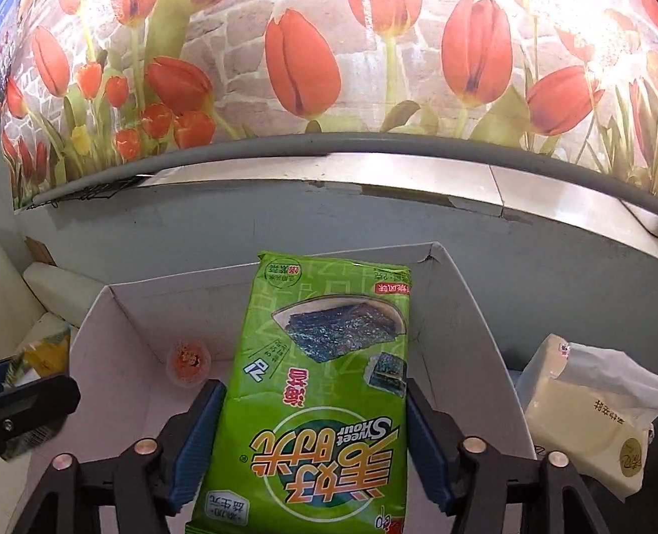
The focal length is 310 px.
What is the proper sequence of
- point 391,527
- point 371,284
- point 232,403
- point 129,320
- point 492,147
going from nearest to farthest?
point 391,527 → point 232,403 → point 371,284 → point 492,147 → point 129,320

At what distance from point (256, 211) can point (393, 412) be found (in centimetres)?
30.9

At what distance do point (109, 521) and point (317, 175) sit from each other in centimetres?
39.0

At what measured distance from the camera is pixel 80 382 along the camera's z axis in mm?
165

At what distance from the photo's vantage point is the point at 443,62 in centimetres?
19.2

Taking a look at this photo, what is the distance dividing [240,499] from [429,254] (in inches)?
8.14

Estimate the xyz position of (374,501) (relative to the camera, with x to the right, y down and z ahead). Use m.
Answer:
(0.016, 0.072, 0.075)

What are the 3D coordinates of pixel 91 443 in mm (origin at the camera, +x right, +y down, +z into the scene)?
(-182, 130, 155)

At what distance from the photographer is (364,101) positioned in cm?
23.2

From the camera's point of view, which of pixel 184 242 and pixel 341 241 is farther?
pixel 184 242

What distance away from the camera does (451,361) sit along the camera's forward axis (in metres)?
0.211

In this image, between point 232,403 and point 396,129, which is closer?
point 232,403

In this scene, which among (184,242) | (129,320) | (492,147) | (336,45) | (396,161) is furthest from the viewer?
(184,242)

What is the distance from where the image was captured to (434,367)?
24.9cm

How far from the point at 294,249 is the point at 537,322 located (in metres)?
0.315

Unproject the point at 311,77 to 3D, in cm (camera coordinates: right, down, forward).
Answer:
(-1.1, -16.2, 22.6)

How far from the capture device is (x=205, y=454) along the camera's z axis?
80mm

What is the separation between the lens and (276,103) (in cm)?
24.7

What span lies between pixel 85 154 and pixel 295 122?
321mm

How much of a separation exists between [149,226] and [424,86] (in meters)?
0.443

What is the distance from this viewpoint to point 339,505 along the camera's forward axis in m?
0.074

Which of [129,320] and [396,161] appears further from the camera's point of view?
[396,161]

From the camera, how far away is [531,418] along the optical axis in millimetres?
153
